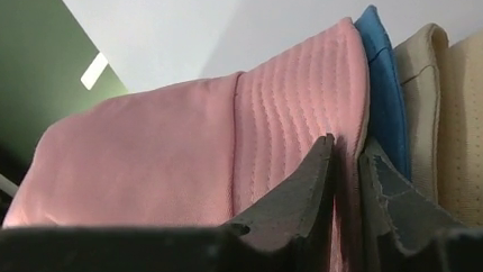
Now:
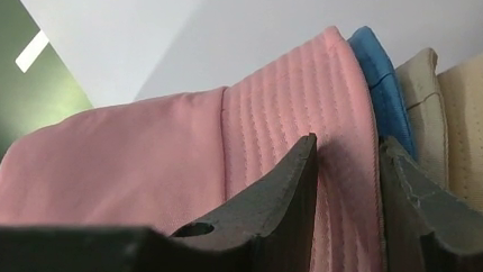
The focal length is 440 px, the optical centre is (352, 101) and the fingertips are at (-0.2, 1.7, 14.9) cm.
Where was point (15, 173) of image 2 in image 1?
[47, 155]
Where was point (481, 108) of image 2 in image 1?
[479, 86]
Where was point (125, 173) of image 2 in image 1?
[142, 156]
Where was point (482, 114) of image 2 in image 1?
[480, 93]
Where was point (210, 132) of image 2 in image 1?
[223, 115]
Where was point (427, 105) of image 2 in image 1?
[422, 78]
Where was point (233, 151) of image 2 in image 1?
[243, 133]
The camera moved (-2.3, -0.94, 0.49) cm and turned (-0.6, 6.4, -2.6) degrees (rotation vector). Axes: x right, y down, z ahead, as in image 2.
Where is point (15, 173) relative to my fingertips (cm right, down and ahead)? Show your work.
In image 1: (47, 155)
Lens distortion: small
Corrected for the turn = (47, 155) rotated by (0.6, -6.4, 2.6) degrees = (-34, 139)
Disparity in x = -34 - 15 = -49 px
Pixels from centre = -34 - 352 = -386 px
Depth = (focal length * move right - pixels from centre * move ahead) / disparity = (440 * (-2.3) - (-386) * 0.49) / (-49) = (-1012 - (-189.14)) / (-49) = -822.86 / (-49) = 16.8 cm
Right of the camera: about -13.1 cm
Down from the camera: about 2.8 cm
From the fingertips = (right, down, depth) - fingertips = (-13.1, 2.8, 16.8) - (-0.2, 1.7, 14.9) = (-12.9, 1.1, 1.9) cm
Between the fingers? no
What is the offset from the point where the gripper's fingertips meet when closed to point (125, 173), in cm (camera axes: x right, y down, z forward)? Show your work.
In image 1: (142, 156)
Lens distortion: small
Corrected for the turn = (142, 156) rotated by (0.6, -6.4, 2.6) degrees = (76, 143)
Disparity in x = 76 - 125 = -49 px
Pixels from centre = 76 - 352 = -276 px
Depth = (focal length * move right - pixels from centre * move ahead) / disparity = (440 * (-2.3) - (-276) * 0.49) / (-49) = (-1012 - (-135.24)) / (-49) = -876.76 / (-49) = 17.9 cm
Right of the camera = (x - centre x) * depth / focal length = (125 - 352) * 17.9 / 440 = -9.2 cm
Down from the camera = (y - centre y) * depth / focal length = (173 - 101) * 17.9 / 440 = 2.9 cm
From the fingertips = (right, down, depth) - fingertips = (-9.2, 2.9, 17.9) - (-0.2, 1.7, 14.9) = (-9.0, 1.2, 3.0) cm
Between the fingers? no
